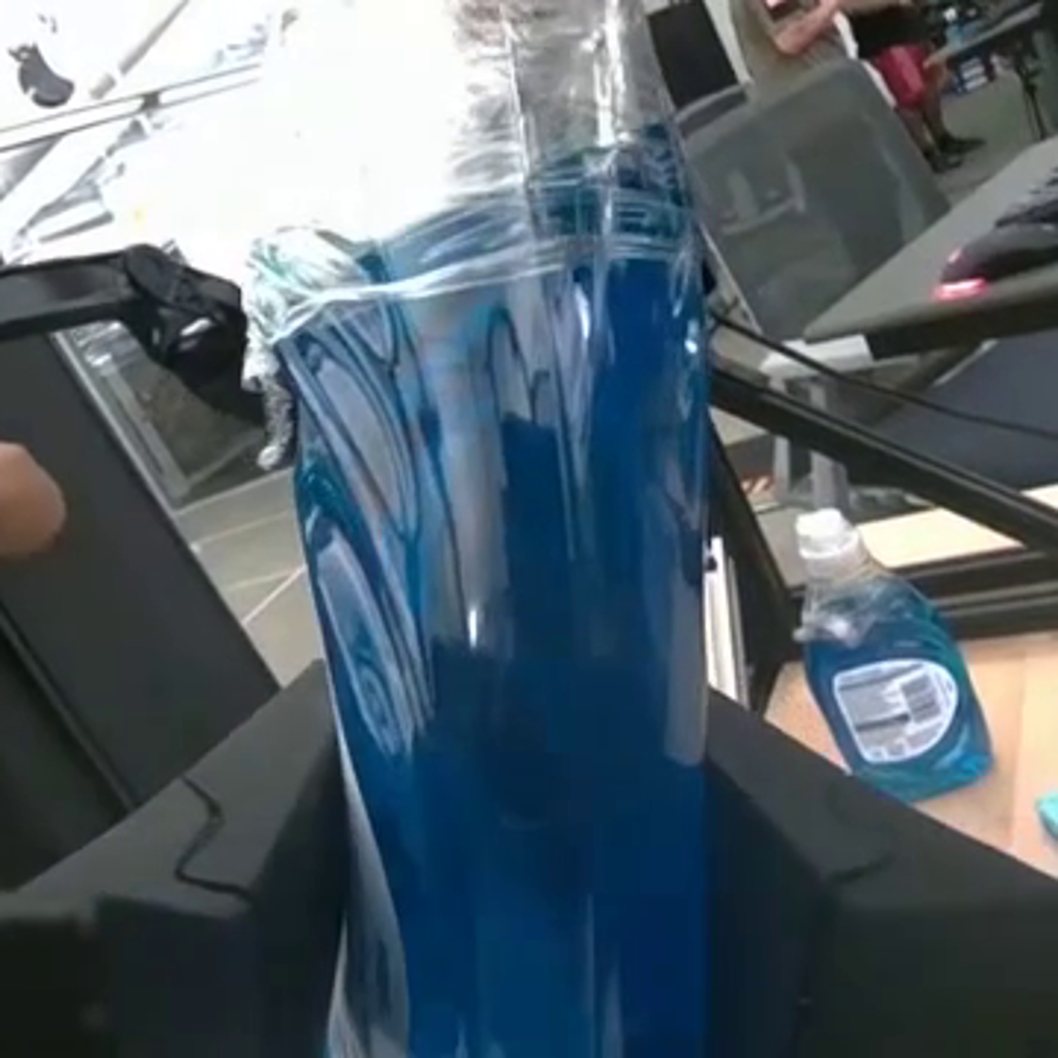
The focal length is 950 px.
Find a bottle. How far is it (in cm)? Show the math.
Pixel: (886, 671)
Edge pixels: (811, 686), (943, 620)
Apparent span = √((943 − 811)² + (686 − 620)²) = 148 px
Actual span ≈ 7.2 cm
Distance = focal length × actual span ÷ apparent span = 950 × 7.2 ÷ 148 = 46.2 cm
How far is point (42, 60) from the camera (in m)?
3.971
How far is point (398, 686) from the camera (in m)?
0.074
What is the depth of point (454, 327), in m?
0.070
